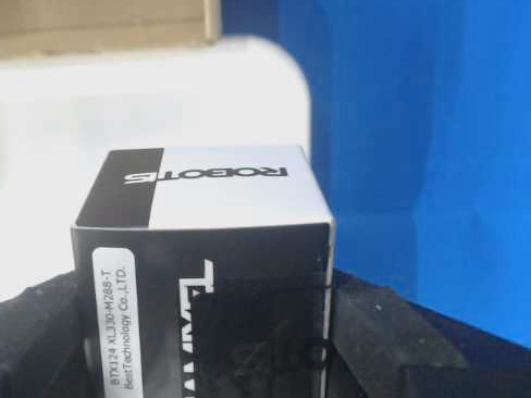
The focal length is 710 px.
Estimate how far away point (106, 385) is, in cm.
14.1
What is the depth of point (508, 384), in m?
0.086
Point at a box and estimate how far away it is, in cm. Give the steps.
Location: (202, 245)
Endpoints: (83, 316), (329, 311)
Span in pixels = √((329 − 83)² + (316 − 311)²) = 246 px
True span ≈ 4.6 cm
Depth = focal length × true span ÷ span in pixels = 710 × 4.6 ÷ 246 = 13.3 cm
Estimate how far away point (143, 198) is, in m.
0.141
